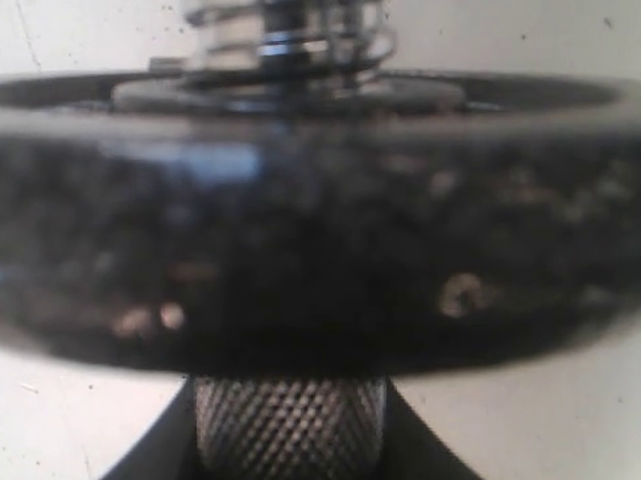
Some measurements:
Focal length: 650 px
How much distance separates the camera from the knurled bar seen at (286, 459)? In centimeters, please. 7.3
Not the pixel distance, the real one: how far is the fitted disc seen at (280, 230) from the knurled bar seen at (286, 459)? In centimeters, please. 2.8
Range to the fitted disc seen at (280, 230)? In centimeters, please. 6.2
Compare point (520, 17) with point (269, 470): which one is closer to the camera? point (269, 470)
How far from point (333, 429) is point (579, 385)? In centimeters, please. 9.9
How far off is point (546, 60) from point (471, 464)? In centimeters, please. 9.4
